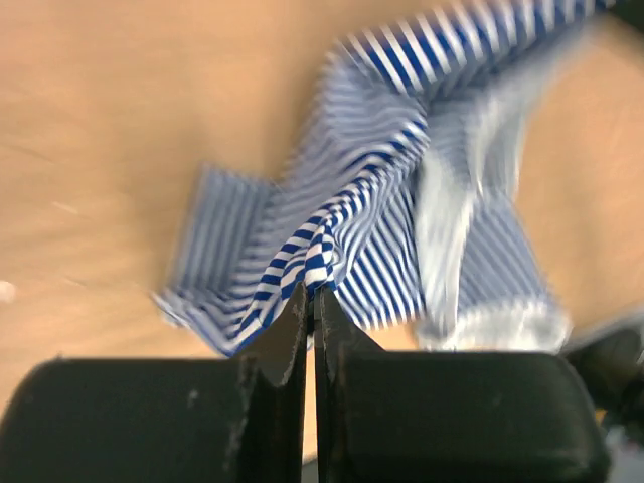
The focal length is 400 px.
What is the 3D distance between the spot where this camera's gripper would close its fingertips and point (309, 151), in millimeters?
198

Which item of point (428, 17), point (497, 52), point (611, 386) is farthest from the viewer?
point (611, 386)

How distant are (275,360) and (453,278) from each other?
325 millimetres

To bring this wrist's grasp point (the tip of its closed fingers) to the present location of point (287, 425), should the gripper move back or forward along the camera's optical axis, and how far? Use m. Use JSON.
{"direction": "back", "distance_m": 0.093}

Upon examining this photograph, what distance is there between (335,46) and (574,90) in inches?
10.90

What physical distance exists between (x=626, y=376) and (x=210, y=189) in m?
0.47

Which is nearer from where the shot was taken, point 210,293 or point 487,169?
point 210,293

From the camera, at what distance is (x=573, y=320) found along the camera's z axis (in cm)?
45.2

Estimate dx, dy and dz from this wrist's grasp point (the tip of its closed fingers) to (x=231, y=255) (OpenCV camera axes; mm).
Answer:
(-71, -9, 173)

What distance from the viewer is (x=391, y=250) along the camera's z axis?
1.184 feet

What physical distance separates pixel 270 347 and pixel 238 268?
244 millimetres

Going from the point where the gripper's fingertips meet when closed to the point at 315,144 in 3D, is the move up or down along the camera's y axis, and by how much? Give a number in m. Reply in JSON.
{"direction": "up", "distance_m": 0.099}

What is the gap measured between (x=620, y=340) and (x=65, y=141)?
59.9 cm

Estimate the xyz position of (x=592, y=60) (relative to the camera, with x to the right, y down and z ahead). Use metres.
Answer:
(0.297, -0.202, 0.431)

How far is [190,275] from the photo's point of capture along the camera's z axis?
315 mm

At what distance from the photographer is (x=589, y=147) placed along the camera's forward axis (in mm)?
439

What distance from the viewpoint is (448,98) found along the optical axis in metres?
0.33

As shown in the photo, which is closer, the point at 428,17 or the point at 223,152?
the point at 223,152

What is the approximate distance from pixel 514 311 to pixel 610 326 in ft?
0.56

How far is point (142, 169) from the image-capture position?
301 mm

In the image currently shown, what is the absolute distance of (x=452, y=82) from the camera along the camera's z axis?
317mm

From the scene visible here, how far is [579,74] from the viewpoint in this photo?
16.82 inches

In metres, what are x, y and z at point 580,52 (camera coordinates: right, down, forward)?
(0.281, -0.208, 0.426)

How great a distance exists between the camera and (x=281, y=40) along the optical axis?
326mm

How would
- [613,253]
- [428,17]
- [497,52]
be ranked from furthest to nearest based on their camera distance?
[613,253] → [428,17] → [497,52]

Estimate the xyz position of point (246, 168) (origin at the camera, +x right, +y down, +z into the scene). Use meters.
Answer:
(-0.063, -0.062, 0.325)

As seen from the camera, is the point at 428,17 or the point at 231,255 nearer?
the point at 231,255
